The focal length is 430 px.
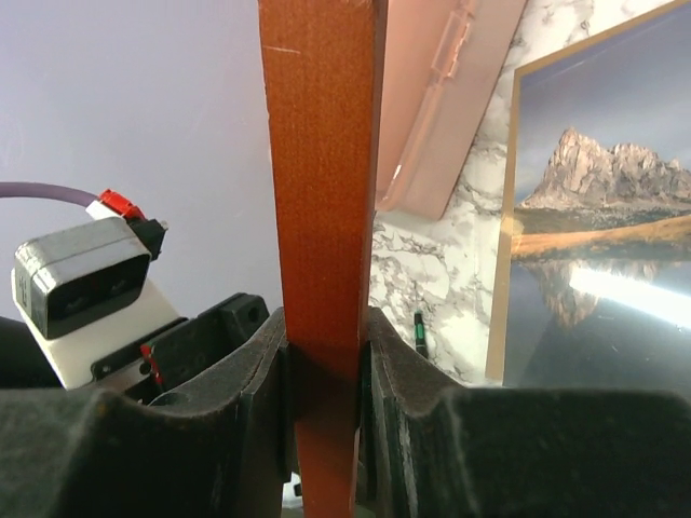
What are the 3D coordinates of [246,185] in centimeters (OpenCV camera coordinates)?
(-15.9, -11.9, 66.2)

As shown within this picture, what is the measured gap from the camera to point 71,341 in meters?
0.182

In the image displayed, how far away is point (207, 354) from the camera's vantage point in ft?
0.693

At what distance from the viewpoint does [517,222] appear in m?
0.510

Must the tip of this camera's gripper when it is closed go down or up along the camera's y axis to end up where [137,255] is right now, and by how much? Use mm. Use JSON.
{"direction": "up", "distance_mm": 22}

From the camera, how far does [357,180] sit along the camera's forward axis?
8.3 cm

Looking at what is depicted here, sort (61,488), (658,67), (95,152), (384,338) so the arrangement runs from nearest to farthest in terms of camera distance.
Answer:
1. (61,488)
2. (384,338)
3. (658,67)
4. (95,152)

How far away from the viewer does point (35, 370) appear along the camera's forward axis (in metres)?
0.213

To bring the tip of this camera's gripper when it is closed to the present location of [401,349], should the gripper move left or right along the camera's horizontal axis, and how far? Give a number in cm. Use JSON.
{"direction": "right", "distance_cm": 1.9}

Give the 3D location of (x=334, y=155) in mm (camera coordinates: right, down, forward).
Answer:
(-3, -20, 80)

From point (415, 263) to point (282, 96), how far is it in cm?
57.4

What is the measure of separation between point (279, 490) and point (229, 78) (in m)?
0.615

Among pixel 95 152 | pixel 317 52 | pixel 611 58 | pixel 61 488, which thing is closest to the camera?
pixel 61 488

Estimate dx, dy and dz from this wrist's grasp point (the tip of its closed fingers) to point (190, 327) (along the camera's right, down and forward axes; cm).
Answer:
(-7.0, 1.2, 5.5)

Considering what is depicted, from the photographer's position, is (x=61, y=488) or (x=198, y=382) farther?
(x=198, y=382)

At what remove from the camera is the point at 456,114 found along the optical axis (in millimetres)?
554

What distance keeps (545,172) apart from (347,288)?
474mm

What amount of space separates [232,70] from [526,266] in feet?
1.568

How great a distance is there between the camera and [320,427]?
0.124 metres

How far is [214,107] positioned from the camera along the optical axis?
0.604 meters

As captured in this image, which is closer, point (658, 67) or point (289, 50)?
point (289, 50)

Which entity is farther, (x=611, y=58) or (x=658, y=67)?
(x=611, y=58)

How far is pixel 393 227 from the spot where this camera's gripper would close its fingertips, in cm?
55.8

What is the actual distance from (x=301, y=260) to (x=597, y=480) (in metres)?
0.073

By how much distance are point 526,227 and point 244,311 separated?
0.393m

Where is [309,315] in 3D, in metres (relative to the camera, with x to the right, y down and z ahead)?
(-0.010, 0.013, 0.104)

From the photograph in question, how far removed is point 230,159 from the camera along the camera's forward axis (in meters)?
0.637
